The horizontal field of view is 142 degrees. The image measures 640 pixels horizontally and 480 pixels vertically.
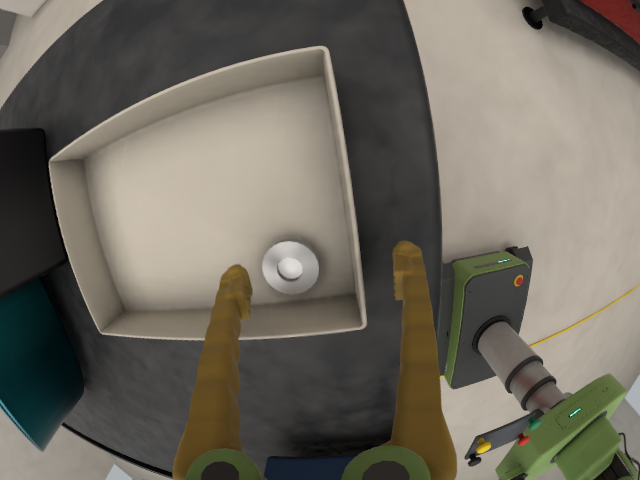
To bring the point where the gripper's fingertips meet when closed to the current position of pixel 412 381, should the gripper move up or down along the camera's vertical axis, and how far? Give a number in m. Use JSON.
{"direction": "down", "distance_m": 0.019}

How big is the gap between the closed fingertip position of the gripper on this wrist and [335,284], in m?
0.04

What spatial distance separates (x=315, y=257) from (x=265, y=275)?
4.2 cm

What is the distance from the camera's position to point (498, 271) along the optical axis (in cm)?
77.5

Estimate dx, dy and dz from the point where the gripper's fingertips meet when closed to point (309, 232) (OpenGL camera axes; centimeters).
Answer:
(-0.8, 2.6, -2.6)

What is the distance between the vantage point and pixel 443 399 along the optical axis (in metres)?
1.27

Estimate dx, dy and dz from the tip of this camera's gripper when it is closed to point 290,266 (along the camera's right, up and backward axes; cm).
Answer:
(-2.3, -0.1, -2.8)

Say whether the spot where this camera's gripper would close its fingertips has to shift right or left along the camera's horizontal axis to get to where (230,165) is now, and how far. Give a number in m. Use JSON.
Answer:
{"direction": "left", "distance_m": 0.069}

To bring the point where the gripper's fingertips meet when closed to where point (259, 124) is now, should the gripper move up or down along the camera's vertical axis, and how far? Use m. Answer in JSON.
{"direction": "up", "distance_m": 0.106}

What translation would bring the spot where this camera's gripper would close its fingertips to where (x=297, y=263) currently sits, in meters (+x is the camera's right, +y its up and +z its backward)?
(-0.018, 0.002, -0.027)

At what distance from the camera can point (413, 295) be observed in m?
0.11

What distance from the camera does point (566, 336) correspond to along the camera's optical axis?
1153 mm

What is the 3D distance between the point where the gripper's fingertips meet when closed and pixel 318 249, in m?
0.03

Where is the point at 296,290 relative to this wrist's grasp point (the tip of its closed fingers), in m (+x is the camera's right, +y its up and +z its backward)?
(-0.019, -0.020, -0.028)

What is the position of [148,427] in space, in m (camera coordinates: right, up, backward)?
(-0.316, -0.345, -0.313)

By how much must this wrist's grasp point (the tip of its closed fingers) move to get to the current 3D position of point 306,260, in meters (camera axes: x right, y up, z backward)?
(-0.010, 0.005, -0.020)

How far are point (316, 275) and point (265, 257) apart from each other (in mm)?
41

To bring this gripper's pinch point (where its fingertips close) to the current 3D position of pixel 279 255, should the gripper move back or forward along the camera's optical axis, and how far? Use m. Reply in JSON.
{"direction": "forward", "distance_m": 0.020}

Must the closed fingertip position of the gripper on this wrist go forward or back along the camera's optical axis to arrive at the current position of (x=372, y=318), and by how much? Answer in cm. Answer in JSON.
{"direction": "forward", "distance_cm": 4.8}

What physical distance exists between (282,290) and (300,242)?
0.04 m
